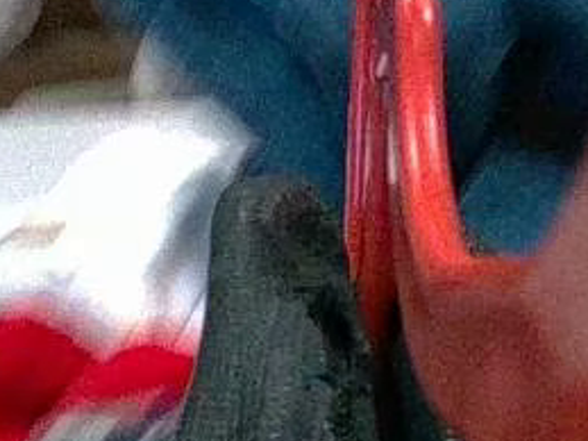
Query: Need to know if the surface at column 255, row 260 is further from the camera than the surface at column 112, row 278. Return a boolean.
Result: False
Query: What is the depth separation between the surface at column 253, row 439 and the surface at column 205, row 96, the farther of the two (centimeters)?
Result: 20.1cm.
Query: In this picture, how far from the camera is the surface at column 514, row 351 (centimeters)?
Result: 7.0cm.
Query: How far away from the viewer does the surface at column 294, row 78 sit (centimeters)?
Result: 26.2cm.
